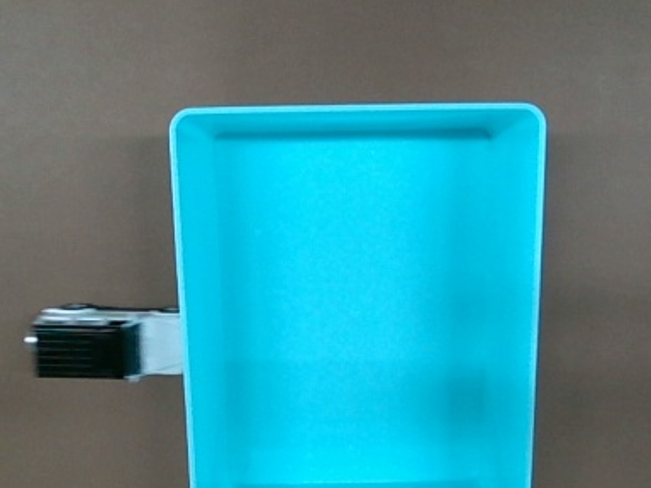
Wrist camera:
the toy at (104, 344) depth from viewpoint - 467 mm.
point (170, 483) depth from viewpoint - 542 mm.
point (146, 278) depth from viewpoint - 521 mm.
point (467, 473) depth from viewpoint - 540 mm.
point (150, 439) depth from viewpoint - 538 mm.
